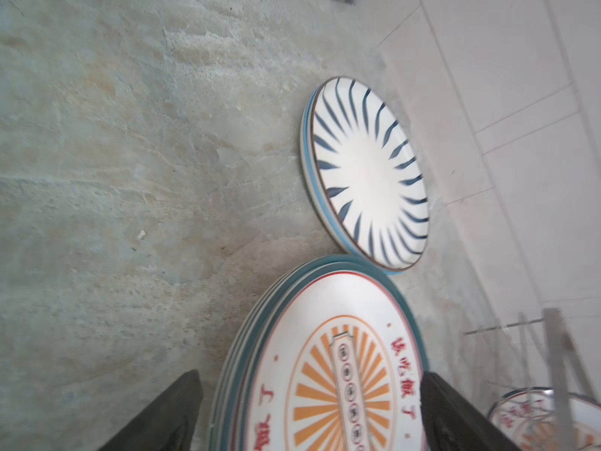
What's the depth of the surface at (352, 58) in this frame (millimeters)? 365 mm
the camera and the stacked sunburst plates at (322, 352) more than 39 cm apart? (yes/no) No
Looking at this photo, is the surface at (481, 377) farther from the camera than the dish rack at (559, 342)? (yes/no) Yes
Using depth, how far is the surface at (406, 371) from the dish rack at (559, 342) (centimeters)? 19.8 cm
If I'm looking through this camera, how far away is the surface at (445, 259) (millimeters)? 397 mm
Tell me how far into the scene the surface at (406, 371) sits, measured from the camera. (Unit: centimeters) 21.2 cm
